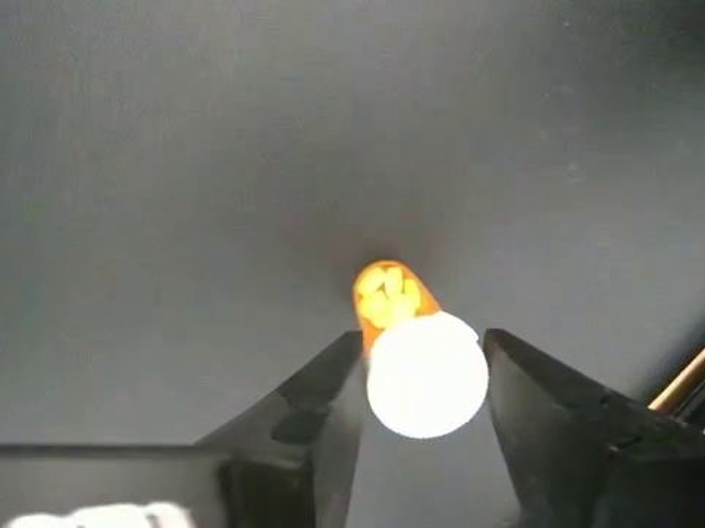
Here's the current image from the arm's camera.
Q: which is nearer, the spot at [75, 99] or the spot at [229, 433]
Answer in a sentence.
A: The nearer one is the spot at [229, 433].
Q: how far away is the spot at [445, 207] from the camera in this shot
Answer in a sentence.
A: The spot at [445, 207] sits about 14.7 centimeters away.
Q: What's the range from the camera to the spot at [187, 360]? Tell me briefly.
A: 15.4 centimeters from the camera.
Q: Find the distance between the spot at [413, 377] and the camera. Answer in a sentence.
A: I'd estimate 9.5 centimeters.
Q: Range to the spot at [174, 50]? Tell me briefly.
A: About 13.0 centimeters.
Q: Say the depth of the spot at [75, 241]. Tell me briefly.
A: Roughly 14.1 centimeters from the viewpoint.
